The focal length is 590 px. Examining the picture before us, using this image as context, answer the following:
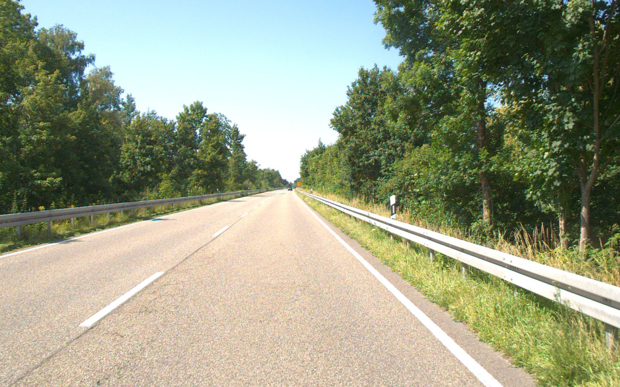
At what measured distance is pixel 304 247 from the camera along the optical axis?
50.6 feet

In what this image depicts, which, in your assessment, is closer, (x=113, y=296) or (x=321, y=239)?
(x=113, y=296)

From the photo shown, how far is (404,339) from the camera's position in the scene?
242 inches

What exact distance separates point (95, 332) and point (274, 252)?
8.15m

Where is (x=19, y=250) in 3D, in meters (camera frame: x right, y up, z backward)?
(-6.85, -1.30, -13.89)

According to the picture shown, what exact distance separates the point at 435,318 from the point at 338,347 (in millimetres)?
1816

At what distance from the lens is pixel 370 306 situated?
7864 mm

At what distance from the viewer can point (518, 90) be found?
13.3m

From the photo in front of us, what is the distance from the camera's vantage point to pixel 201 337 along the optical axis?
6.14 metres

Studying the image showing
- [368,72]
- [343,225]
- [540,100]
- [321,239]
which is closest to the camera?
[540,100]

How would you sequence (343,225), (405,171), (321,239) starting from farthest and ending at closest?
(405,171) > (343,225) > (321,239)

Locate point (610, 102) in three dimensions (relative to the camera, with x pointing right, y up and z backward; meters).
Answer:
(6.99, 2.02, -13.91)

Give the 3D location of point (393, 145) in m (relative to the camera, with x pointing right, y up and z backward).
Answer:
(5.88, 3.21, -42.14)

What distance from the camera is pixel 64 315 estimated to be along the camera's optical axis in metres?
7.02

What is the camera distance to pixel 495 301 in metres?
6.44

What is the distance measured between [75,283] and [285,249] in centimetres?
639

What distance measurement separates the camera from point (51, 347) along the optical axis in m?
5.71

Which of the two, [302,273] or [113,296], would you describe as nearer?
[113,296]

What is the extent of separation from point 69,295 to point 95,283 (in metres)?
1.04

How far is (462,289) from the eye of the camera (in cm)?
765

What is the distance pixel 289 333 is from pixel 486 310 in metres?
2.16

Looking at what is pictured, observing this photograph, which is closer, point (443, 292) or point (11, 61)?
point (443, 292)

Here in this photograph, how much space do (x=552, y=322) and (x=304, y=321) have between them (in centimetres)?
272
